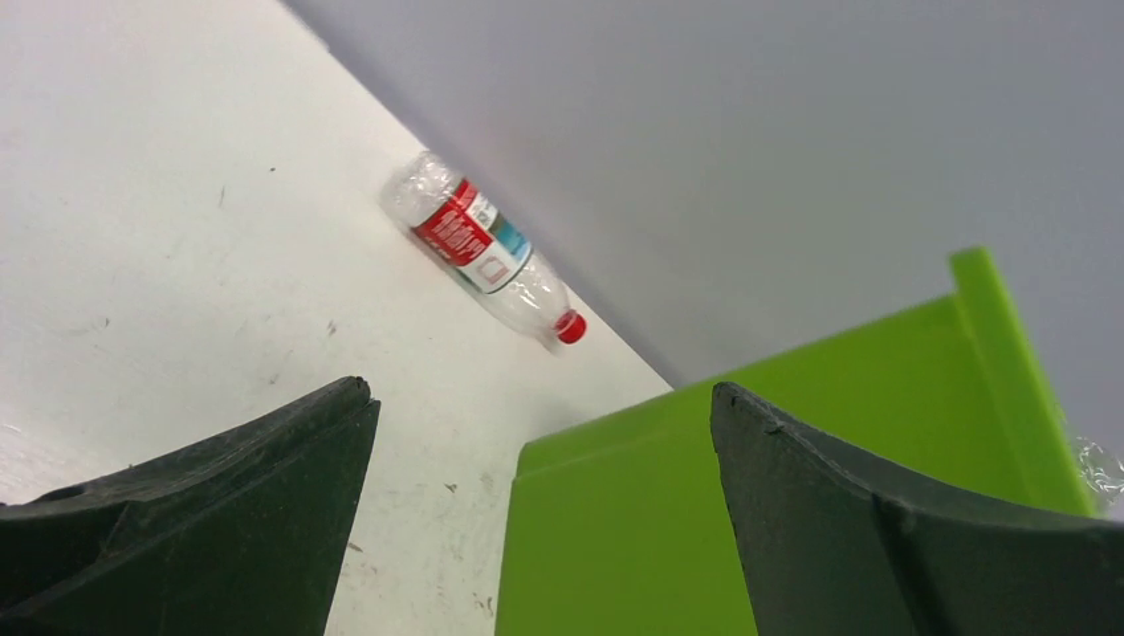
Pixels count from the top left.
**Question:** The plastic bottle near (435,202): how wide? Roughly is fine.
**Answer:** 0.07 metres

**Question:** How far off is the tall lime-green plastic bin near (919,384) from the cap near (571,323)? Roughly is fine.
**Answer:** 0.34 metres

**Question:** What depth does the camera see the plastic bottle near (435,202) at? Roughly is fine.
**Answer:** 0.49 metres

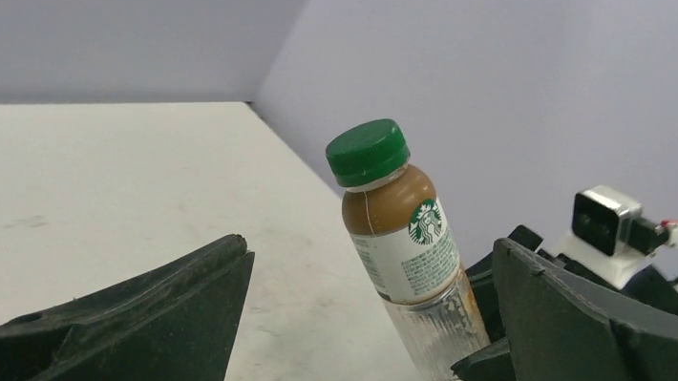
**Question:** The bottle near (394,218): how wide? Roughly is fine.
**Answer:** 0.05 metres

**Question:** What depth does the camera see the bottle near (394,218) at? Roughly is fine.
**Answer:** 0.20 metres

